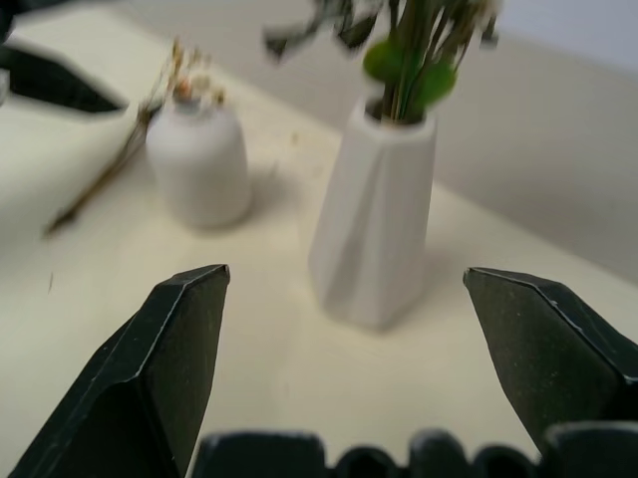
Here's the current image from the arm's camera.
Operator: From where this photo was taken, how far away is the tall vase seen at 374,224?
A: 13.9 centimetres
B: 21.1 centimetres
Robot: B: 21.1 centimetres
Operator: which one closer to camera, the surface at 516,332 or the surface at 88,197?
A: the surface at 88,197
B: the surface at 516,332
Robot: B: the surface at 516,332
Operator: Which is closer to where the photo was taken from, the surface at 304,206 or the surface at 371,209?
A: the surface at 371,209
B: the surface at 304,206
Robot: A: the surface at 371,209
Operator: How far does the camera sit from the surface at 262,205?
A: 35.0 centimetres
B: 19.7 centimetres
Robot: A: 35.0 centimetres
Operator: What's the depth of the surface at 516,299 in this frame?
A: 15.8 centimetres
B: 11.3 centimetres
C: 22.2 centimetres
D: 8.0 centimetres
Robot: D: 8.0 centimetres
